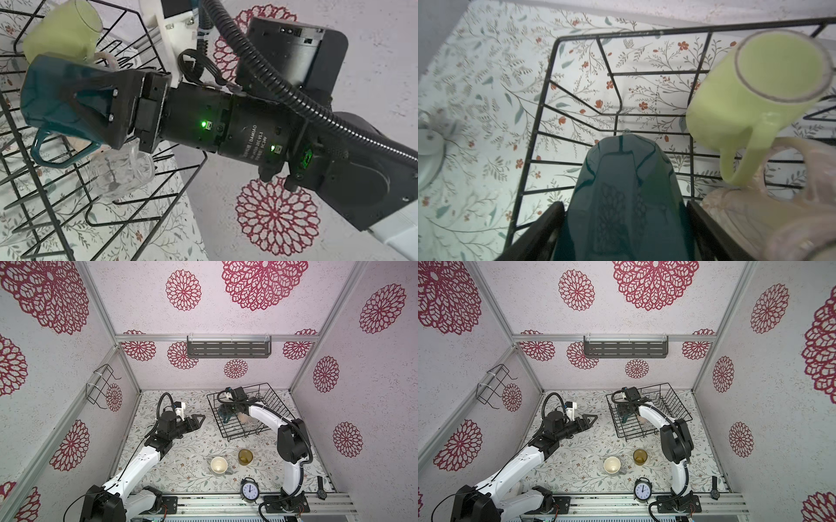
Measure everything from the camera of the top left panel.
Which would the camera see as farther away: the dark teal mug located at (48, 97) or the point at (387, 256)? The point at (387, 256).
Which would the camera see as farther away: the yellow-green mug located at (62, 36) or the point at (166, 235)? The point at (166, 235).
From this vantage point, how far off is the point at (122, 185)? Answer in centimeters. 40.8 centimeters.
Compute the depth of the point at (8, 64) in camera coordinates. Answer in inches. 14.4 inches.
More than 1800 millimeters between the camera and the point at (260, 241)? No.
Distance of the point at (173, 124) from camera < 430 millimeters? Yes.
